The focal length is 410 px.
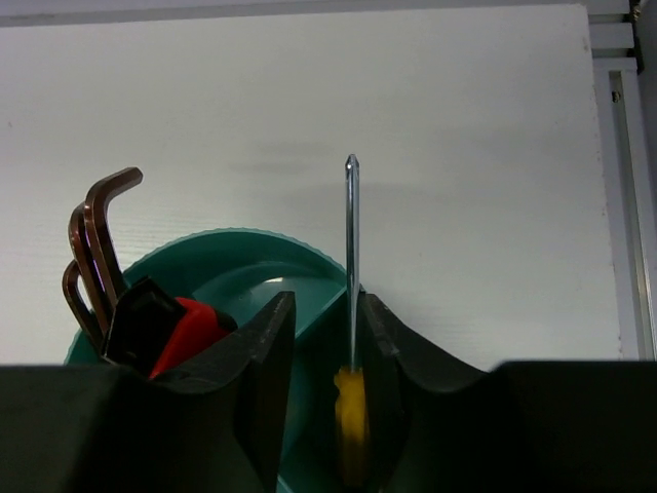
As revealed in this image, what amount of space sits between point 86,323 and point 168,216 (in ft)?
0.431

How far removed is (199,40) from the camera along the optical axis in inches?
12.36

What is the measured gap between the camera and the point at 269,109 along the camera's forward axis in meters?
0.294

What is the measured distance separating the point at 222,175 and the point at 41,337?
0.167 m

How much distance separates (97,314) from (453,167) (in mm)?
223

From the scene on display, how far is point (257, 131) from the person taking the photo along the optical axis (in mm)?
291

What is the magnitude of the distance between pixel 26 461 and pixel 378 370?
6.5 centimetres

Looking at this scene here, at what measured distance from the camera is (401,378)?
7.0 centimetres

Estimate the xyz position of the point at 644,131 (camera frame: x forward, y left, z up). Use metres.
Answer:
(0.285, -0.227, 0.080)

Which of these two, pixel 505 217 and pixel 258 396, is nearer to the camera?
pixel 258 396

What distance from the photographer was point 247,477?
72 millimetres

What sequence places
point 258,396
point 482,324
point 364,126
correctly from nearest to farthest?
point 258,396
point 482,324
point 364,126

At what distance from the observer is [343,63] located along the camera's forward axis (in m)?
0.296

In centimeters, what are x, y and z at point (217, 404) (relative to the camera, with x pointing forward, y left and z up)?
(4.9, 1.3, -1.9)

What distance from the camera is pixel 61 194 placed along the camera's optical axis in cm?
29.8

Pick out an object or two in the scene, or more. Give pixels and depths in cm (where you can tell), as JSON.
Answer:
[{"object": "cup", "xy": [257, 247], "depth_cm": 19.3}, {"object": "orange-handled screwdriver", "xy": [352, 247]}]

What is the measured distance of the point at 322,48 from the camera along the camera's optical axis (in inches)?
11.82

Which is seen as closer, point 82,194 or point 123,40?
point 82,194
